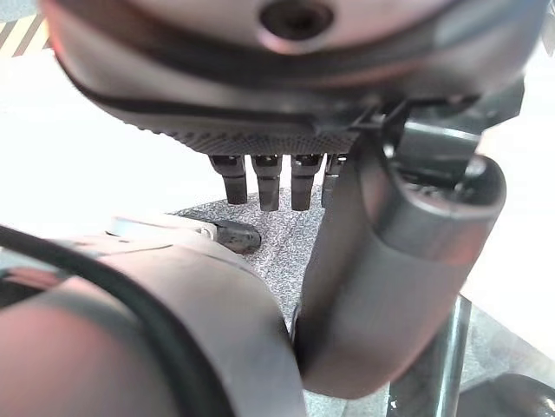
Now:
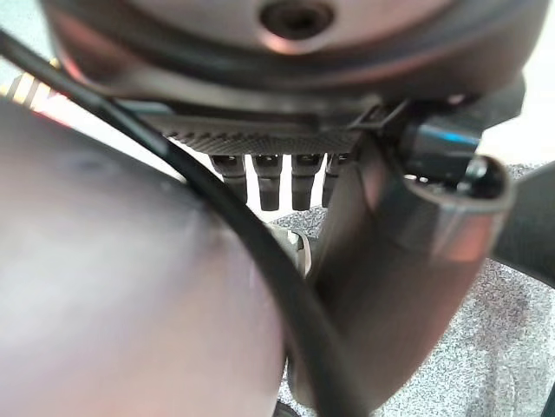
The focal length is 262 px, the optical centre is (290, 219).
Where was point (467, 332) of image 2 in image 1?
hidden
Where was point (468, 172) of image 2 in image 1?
on the gripper
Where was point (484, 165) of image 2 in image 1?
on the gripper
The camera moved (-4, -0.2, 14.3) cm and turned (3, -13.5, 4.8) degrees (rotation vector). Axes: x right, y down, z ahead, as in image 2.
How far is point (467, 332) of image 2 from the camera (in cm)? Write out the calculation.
Same point in image 1: hidden, so can't triangulate
Estimated depth ≈ 50.4 cm
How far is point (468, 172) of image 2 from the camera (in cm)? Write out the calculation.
Same point in image 1: it moves with the camera, so can't triangulate
Estimated depth ≈ 6.2 cm
